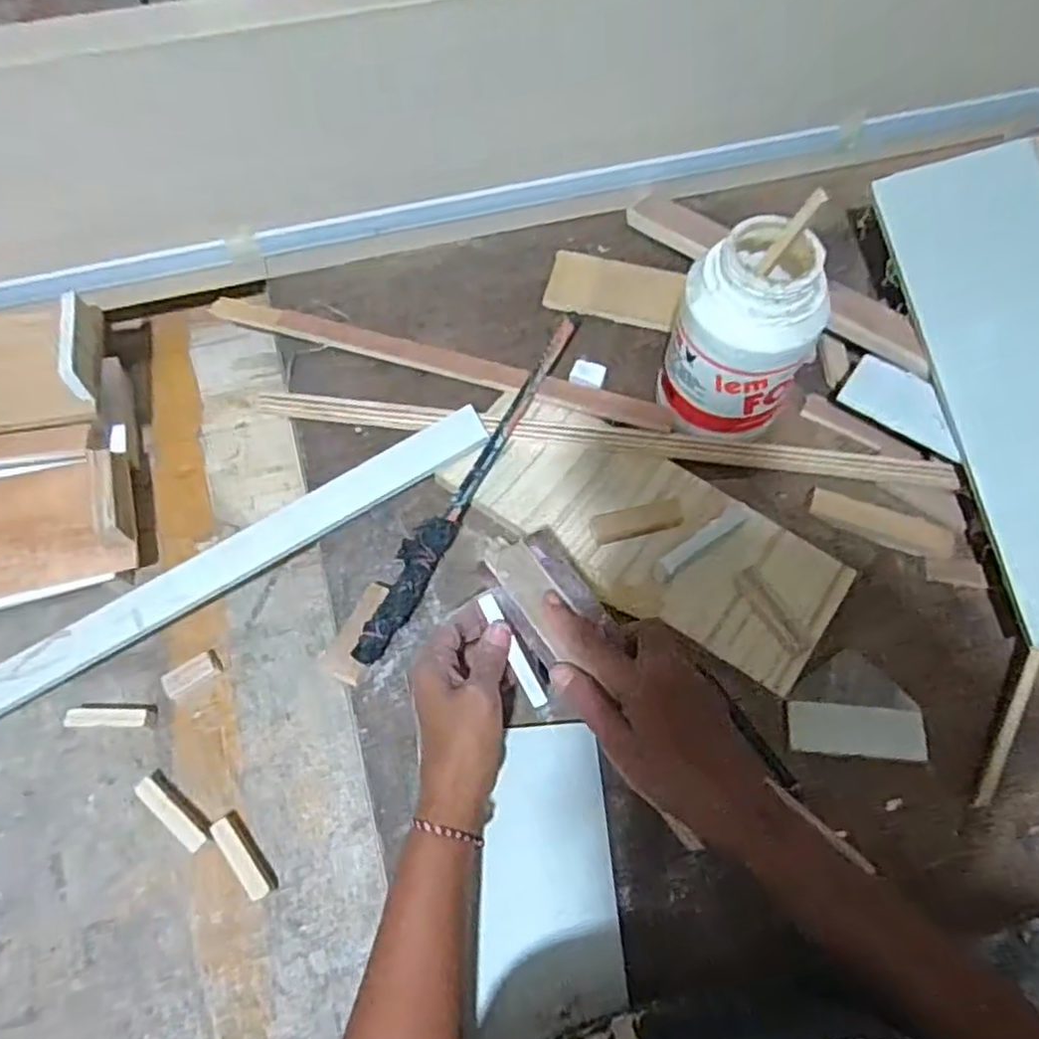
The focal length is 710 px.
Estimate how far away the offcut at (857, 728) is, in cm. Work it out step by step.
Opposite edges: (787, 727), (926, 735)
Real size ≈ 9.4 cm
Size in the image = √((926 - 787)² + (735 - 727)²) = 139 px
Distance from the camera = focal length × real size / size in the image = 710 × 9.4 / 139 = 48.0 cm
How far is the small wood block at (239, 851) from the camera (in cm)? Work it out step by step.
Opposite edges: (220, 819), (268, 896)
Real size ≈ 6.3 cm
Size in the image = √((268 - 220)² + (896 - 819)²) = 91 px
Distance from the camera = focal length × real size / size in the image = 710 × 6.3 / 91 = 49.2 cm
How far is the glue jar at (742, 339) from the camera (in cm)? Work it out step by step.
Opposite edges: (782, 216), (715, 434)
Real size ≈ 16.2 cm
Size in the image = √((782 - 715)² + (434 - 216)²) = 228 px
Distance from the camera = focal length × real size / size in the image = 710 × 16.2 / 228 = 50.4 cm
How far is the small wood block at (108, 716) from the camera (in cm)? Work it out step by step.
Opposite edges: (64, 718), (154, 717)
Real size ≈ 6.6 cm
Size in the image = √((154 - 64)² + (718 - 717)²) = 90 px
Distance from the camera = focal length × real size / size in the image = 710 × 6.6 / 90 = 52.1 cm
